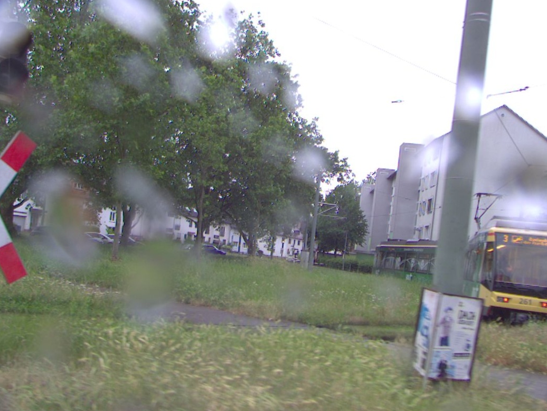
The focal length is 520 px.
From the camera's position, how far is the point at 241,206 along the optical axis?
4662cm

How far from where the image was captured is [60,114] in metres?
20.0

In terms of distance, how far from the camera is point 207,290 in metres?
12.9

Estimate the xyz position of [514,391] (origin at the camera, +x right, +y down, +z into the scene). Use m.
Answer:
(2.70, 2.00, 5.72)

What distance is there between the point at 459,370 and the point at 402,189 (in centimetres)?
5662

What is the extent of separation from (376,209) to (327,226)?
10807 millimetres

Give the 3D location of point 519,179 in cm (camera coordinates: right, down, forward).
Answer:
(2380, -230, 5153)

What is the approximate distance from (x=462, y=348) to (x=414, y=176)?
5710 cm

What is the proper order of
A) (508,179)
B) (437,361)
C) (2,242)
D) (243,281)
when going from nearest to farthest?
(2,242) < (437,361) < (243,281) < (508,179)

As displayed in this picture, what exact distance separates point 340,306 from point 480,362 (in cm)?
709

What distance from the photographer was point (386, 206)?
77.7m

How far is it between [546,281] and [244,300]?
431 inches

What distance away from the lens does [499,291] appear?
15399 millimetres

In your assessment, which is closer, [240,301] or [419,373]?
[419,373]

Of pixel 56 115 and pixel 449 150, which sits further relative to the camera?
pixel 56 115

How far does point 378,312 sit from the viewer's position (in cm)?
1460

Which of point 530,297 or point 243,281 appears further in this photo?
point 243,281

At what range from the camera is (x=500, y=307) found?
15.2 m

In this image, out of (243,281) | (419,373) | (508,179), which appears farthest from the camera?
(508,179)

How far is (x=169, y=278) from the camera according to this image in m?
13.5

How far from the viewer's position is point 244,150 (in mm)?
34736

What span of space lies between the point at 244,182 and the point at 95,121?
2133cm

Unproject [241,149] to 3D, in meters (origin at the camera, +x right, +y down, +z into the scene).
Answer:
(-2.17, -3.44, 34.69)
